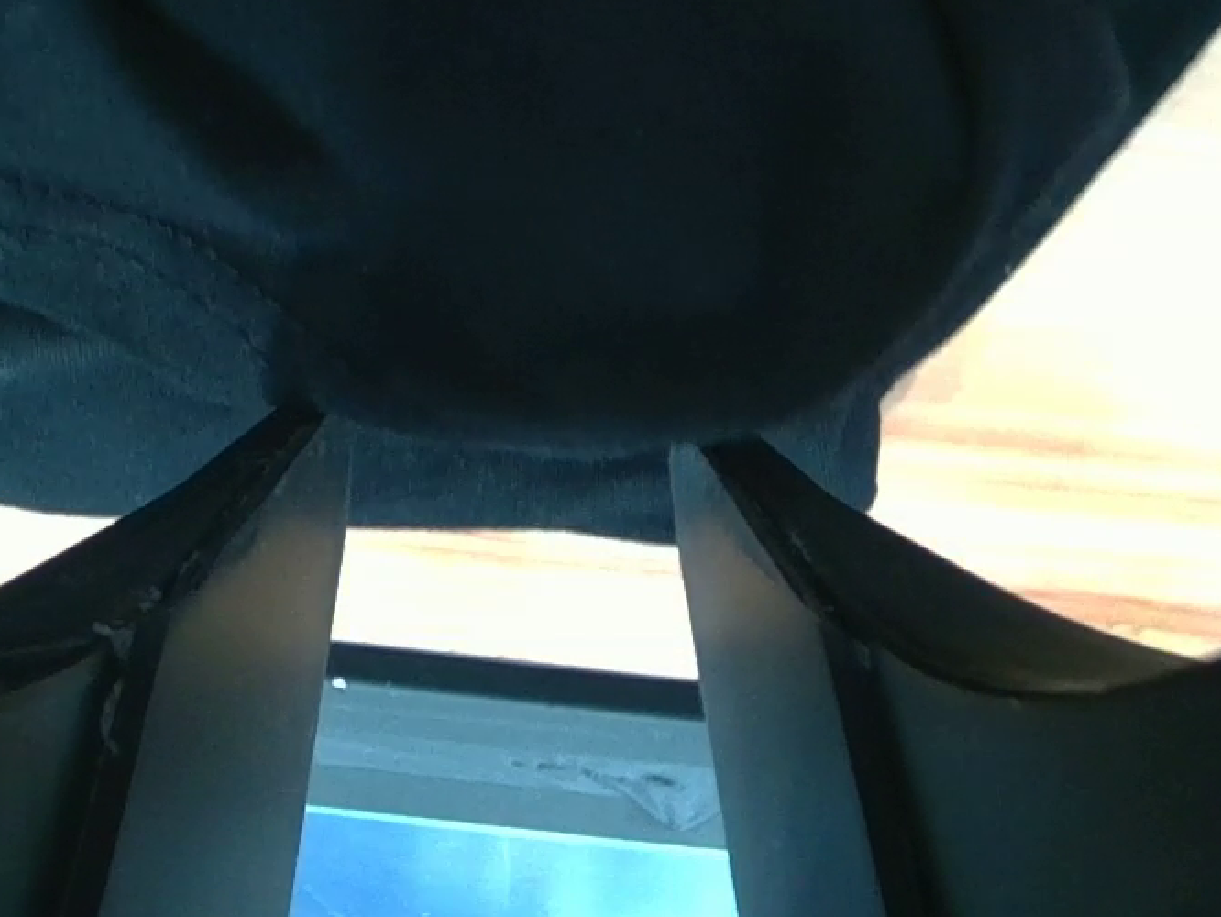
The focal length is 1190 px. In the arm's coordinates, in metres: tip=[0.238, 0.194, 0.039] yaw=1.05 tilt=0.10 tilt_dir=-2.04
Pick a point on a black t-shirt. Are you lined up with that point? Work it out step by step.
Black t-shirt: pixel (81, 43)
Spot straight below the gripper: (527, 247)
Gap right in the image ≈ -0.041 m
Gap up in the image ≈ 0.054 m
Image right, in the arm's axes = (cos(yaw), sin(yaw)) = (cos(1.05), sin(1.05)) = (0.498, 0.867)
Image up, in the arm's axes = (-sin(yaw), cos(yaw)) = (-0.867, 0.498)
Move = gap right × image right + gap up × image up = -0.041 × (0.498, 0.867) + 0.054 × (-0.867, 0.498) = (-0.067, -0.009) m
Target = tip + move = (0.238, 0.194) + (-0.067, -0.009) = (0.171, 0.185) m
Distance to move = √((-0.067)² + (-0.009)²) = 0.068 m
Lined up (within 0.02 m)? 0.068 ≥ 0.02, so no
